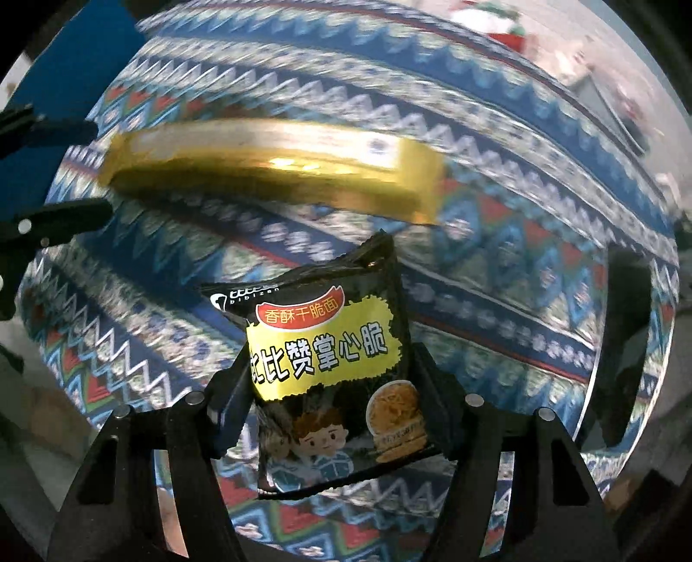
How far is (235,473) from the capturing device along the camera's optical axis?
111 millimetres

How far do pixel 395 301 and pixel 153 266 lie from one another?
136 millimetres

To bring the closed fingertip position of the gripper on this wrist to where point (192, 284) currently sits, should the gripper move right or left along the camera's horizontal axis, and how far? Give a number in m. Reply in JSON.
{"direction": "left", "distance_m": 0.078}

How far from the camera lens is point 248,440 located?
0.374 feet

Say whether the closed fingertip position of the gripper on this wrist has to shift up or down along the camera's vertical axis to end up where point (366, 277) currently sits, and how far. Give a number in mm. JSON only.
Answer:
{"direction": "up", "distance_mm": 37}

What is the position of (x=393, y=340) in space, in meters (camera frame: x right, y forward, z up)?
(0.023, 0.100, -0.024)

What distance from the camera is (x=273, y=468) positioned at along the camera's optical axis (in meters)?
0.08

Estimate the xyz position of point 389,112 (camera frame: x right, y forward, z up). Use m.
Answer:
(0.035, 0.144, 0.107)

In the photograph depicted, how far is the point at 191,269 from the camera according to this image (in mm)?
131

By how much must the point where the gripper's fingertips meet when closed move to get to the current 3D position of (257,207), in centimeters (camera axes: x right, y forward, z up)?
(-4.2, 0.5, 7.5)

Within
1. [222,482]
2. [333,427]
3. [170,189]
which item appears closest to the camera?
[333,427]

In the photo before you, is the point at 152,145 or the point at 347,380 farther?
the point at 152,145

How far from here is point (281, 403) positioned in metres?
0.09

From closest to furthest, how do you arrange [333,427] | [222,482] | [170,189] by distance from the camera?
[333,427] < [222,482] < [170,189]

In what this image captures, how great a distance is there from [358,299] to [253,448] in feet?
0.31

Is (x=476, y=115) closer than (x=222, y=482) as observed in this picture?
No

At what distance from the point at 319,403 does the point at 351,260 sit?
61 mm

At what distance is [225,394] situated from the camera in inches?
2.95

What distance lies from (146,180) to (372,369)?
16.9cm

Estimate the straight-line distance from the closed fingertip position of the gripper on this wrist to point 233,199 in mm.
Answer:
99

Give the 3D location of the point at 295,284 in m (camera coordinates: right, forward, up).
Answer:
(-0.015, 0.104, -0.002)

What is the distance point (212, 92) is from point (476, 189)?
0.671ft

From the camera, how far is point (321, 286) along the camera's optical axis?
102 mm

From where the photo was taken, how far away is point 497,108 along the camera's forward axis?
138 millimetres

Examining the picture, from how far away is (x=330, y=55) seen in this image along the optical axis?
0.15 meters

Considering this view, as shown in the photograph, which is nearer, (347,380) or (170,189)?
(347,380)
